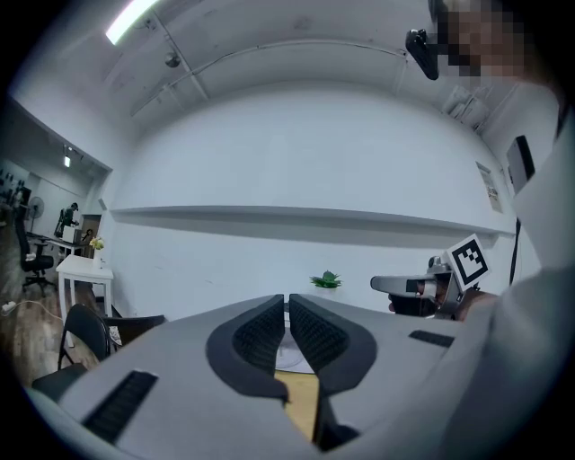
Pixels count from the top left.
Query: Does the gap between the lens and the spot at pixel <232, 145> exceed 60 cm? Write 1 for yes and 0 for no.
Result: 1
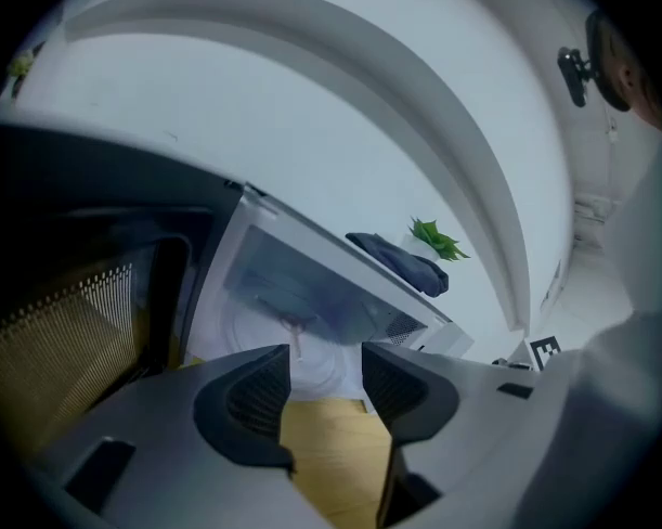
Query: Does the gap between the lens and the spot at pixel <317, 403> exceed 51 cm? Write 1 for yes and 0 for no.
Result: 0
